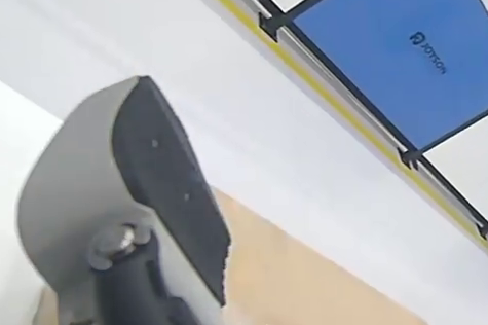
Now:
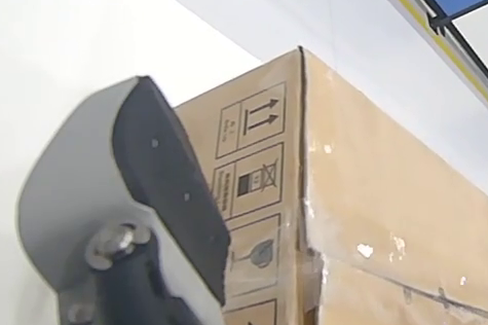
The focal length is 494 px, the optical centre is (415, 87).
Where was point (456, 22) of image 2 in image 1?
[427, 154]
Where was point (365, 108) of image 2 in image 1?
[271, 231]
